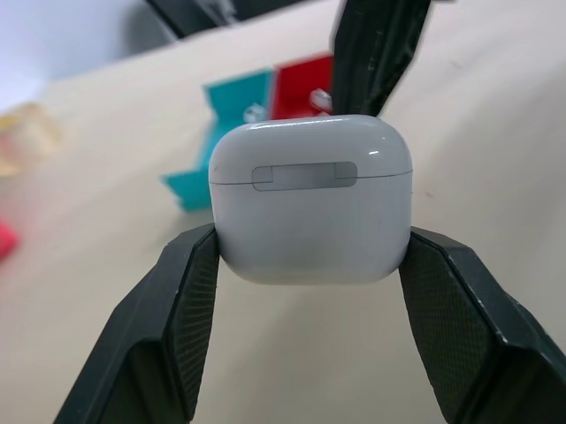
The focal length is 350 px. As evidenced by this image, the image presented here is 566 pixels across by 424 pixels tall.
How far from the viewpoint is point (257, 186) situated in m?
0.090

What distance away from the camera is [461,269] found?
0.069 metres

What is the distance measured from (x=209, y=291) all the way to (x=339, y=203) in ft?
0.129

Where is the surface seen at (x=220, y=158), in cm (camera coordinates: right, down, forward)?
(-1.6, -1.4, 9.1)

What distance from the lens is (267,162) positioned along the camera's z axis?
0.089 m

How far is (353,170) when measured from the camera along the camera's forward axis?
0.085 metres

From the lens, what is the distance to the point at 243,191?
91 mm

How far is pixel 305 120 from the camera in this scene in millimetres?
88

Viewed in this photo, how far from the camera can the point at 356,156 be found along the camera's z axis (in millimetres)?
85

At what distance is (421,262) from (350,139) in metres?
0.035

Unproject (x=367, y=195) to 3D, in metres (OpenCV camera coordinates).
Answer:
(0.021, -0.004, 0.086)

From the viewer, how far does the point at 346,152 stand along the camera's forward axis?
0.279 feet

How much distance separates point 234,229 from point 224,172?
1.5cm

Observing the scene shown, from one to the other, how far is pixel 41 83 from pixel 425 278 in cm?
99.8

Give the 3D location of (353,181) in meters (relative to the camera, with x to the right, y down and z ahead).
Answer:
(0.017, -0.008, 0.086)

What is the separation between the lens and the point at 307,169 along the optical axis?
8.7 centimetres
